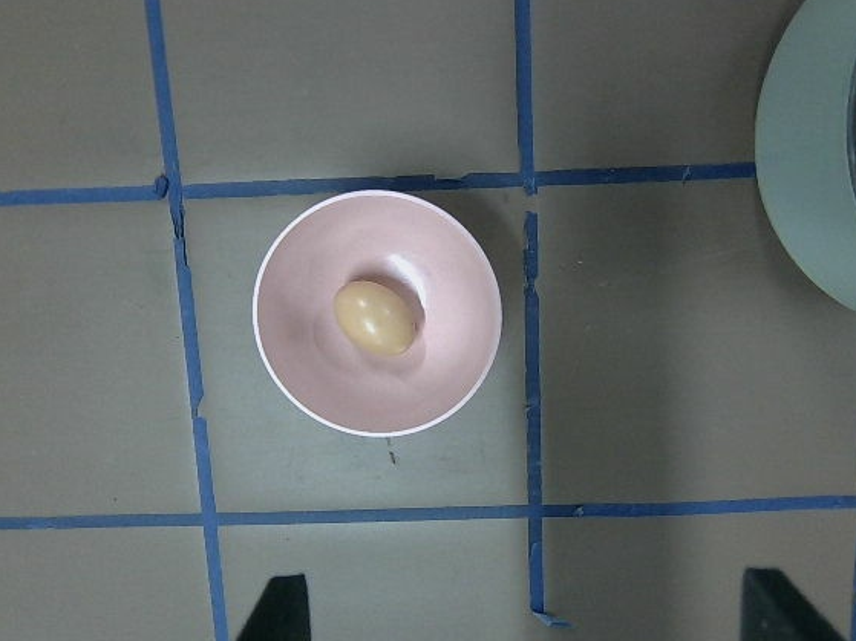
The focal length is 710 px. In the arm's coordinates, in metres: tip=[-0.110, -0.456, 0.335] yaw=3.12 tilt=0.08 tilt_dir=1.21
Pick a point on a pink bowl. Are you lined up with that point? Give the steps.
Pink bowl: at (391, 239)
Where the gripper would land: (497, 352)
Gap right in the image: about -0.069 m
Gap up in the image: about 0.066 m
Image right, in the arm's axes = (cos(yaw), sin(yaw)) = (cos(3.12), sin(3.12)) = (-1.000, 0.022)
Image up, in the arm's axes = (-sin(yaw), cos(yaw)) = (-0.022, -1.000)
Move = gap right * image right + gap up * image up = -0.069 * (-1.000, 0.022) + 0.066 * (-0.022, -1.000) = (0.068, -0.068) m
Target = tip + move = (-0.110, -0.456) + (0.068, -0.068) = (-0.042, -0.524) m
Length of the move = sqrt(0.068^2 + (-0.068)^2) = 0.096 m
Lined up (within 0.02 m)? 0.096 >= 0.02, so no
